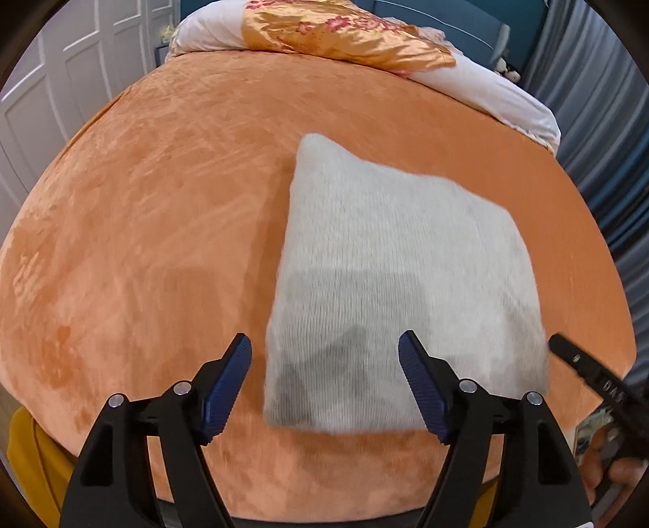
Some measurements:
From the viewpoint of this photo, pixel column 413, row 443 is 17 cm away.
Of pixel column 206, row 284 and pixel column 482, row 362, the more distant from the viewpoint is pixel column 206, row 284.
Measured from the camera, pixel column 422, row 453 is 16 cm away.
The camera is separated from pixel column 443, row 297 by 17 cm.
Of pixel column 127, row 268 and pixel column 162, row 382, the shallower in depth is pixel column 162, row 382.
